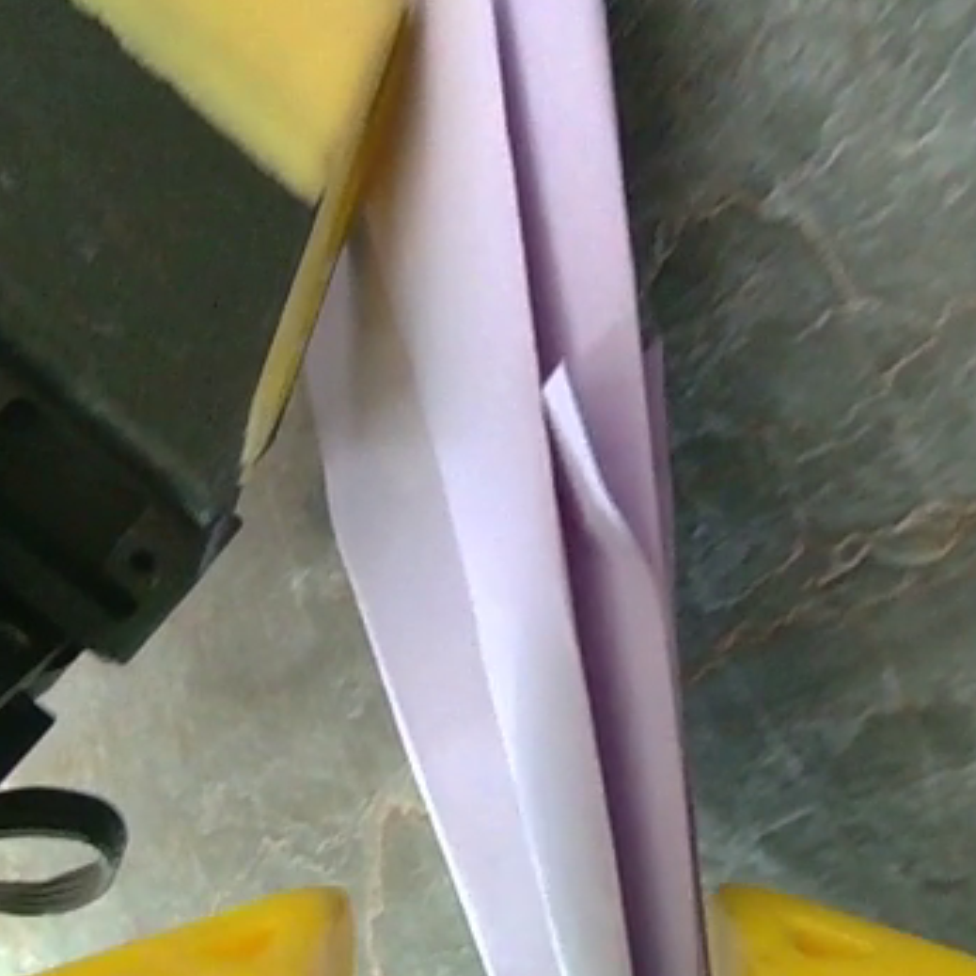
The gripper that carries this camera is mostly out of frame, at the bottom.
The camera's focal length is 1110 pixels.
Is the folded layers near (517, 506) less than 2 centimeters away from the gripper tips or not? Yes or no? no
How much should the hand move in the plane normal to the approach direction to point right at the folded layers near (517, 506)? left 0.2 centimeters; up 2.1 centimeters
